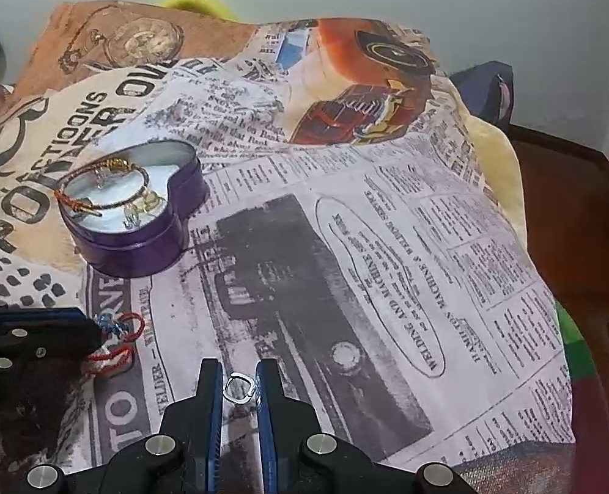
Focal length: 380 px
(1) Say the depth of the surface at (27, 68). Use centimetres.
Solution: about 49.1 centimeters
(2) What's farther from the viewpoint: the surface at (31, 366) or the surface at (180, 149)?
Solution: the surface at (180, 149)
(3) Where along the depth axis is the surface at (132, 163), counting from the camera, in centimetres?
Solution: about 24.5 centimeters
